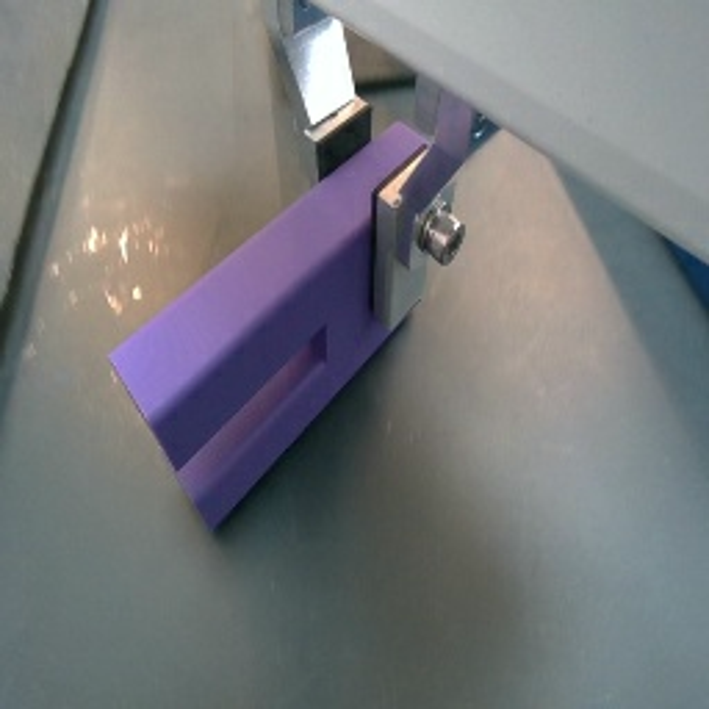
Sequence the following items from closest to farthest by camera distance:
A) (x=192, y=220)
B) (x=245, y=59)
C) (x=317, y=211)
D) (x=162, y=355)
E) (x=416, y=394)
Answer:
(x=162, y=355) < (x=317, y=211) < (x=416, y=394) < (x=192, y=220) < (x=245, y=59)

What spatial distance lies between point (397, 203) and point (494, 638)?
9.7 cm

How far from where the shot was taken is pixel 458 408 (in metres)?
0.155

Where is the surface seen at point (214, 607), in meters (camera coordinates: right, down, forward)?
(-0.039, 0.056, 0.126)

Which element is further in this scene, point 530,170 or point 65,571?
point 530,170

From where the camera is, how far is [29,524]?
0.449ft

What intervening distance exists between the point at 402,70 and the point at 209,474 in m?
0.204

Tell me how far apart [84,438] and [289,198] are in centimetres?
11.7

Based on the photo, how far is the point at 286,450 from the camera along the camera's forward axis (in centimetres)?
14.8

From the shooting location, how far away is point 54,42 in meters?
0.243

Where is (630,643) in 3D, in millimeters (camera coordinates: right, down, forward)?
(80, 61, 121)

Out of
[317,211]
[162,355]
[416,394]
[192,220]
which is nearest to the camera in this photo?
[162,355]

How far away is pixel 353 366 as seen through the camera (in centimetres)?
15.7

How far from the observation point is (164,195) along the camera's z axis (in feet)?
0.686

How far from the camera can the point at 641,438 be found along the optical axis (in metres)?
0.150

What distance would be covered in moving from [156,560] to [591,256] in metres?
0.194

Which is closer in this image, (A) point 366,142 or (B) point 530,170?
(A) point 366,142

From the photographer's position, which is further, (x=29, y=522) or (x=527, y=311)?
(x=527, y=311)

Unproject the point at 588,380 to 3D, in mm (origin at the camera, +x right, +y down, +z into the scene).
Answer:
(90, 7, 160)

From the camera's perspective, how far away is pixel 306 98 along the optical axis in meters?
0.137

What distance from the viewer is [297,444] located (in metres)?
0.149

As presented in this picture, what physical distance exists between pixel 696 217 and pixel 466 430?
0.103 m

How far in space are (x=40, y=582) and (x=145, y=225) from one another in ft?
0.392
